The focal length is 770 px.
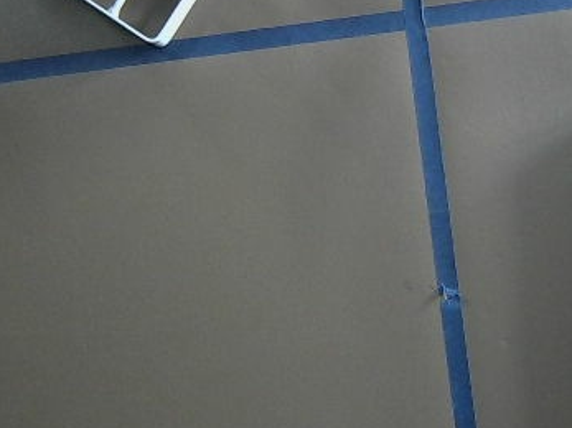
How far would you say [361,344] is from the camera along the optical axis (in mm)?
368

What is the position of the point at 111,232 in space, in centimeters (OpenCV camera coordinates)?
(-8.4, 0.9, 37.9)

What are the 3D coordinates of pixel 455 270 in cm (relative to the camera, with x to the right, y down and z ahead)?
(8.1, 2.7, 36.1)

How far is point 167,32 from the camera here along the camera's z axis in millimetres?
366

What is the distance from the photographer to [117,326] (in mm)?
380

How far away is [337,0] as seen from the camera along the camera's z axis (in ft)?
1.186

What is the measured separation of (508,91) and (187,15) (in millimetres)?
158

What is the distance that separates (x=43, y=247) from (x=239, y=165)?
10.3 cm

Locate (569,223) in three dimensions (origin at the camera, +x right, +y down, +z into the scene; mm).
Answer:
(134, 4, 354)

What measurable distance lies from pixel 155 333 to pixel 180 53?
0.444 ft

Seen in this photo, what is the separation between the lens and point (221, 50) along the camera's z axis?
369 mm

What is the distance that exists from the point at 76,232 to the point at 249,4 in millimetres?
138

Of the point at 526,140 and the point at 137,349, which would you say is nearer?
the point at 526,140

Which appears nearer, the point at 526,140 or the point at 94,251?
the point at 526,140

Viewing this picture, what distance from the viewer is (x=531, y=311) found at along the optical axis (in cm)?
35.8

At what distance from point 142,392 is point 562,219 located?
0.713 ft

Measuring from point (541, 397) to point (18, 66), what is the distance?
0.972ft

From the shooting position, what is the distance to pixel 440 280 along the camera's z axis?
36.2 centimetres

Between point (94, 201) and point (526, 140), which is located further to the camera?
point (94, 201)

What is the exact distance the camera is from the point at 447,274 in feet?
1.186

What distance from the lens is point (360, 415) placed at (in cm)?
36.9
